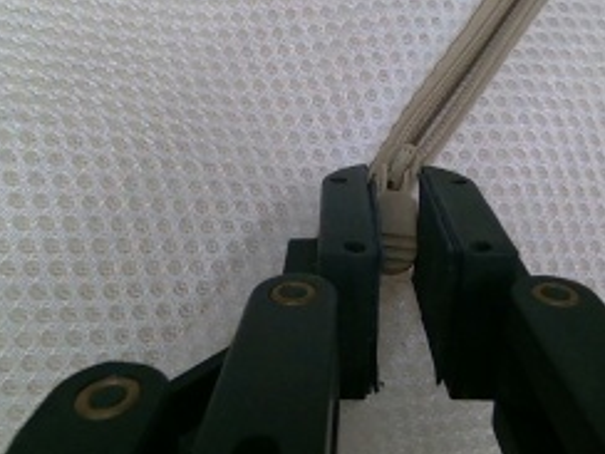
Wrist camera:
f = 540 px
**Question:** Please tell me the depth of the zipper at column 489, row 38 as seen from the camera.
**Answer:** Around 5.1in.

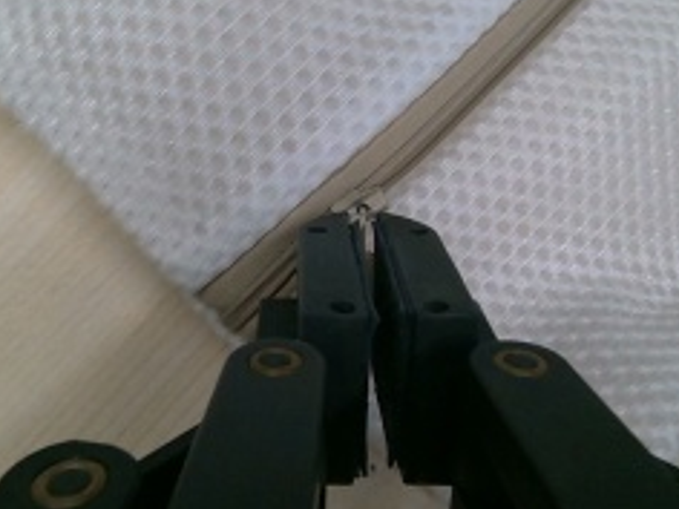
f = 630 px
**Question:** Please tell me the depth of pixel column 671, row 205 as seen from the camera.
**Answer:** Around 4.9in.

